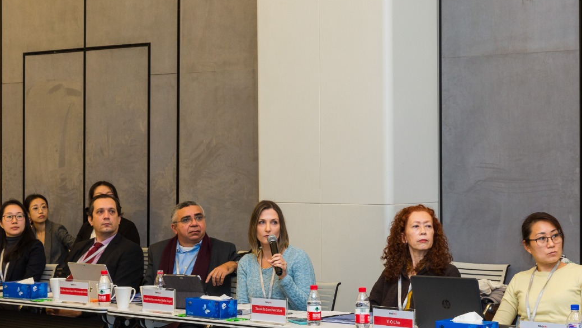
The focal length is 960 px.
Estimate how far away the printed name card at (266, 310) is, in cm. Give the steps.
Opposite edges: (251, 309), (286, 311)
Real size ≈ 15.9 cm
Size in the image = √((286 − 251)² + (311 − 309)²) = 35 px
Distance from the camera = focal length × real size ÷ size in the image = 960 × 15.9 ÷ 35 = 436.1 cm
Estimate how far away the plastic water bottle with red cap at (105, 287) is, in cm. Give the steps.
Opposite edges: (105, 267), (105, 302)
Real size ≈ 18.3 cm
Size in the image = 302 − 267 = 35 px
Distance from the camera = focal length × real size ÷ size in the image = 960 × 18.3 ÷ 35 = 501.9 cm
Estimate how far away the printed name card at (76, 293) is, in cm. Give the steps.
Opposite edges: (59, 292), (89, 292)
Real size ≈ 15.7 cm
Size in the image = 89 − 59 = 30 px
Distance from the camera = focal length × real size ÷ size in the image = 960 × 15.7 ÷ 30 = 502.4 cm
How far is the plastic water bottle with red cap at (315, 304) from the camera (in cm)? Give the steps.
Opposite edges: (314, 284), (314, 325)
Real size ≈ 18.3 cm
Size in the image = 325 − 284 = 41 px
Distance from the camera = focal length × real size ÷ size in the image = 960 × 18.3 ÷ 41 = 428.5 cm
